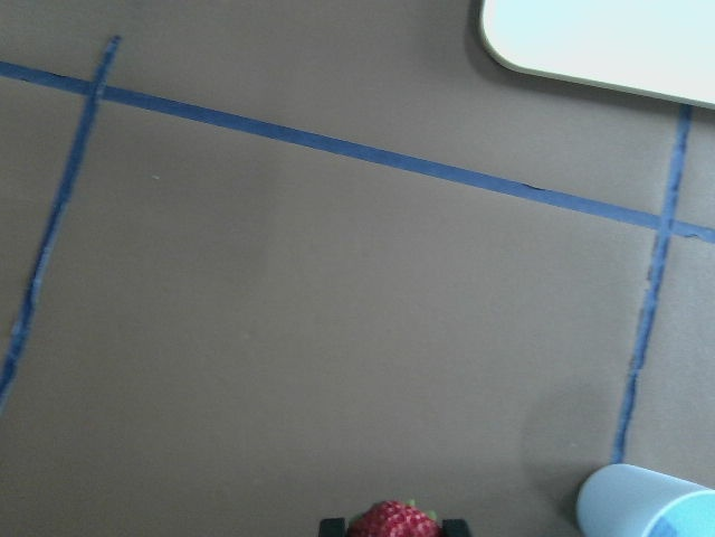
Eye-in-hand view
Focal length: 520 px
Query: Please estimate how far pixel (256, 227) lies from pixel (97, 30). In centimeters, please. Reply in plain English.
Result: About 16.0 centimeters.
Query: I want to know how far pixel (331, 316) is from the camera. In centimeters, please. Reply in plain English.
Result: Somewhere near 33.0 centimeters.
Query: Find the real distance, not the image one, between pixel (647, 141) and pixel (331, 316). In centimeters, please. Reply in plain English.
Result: It's about 24.8 centimeters.
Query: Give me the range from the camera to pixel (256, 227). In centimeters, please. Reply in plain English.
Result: Close to 32.9 centimeters.
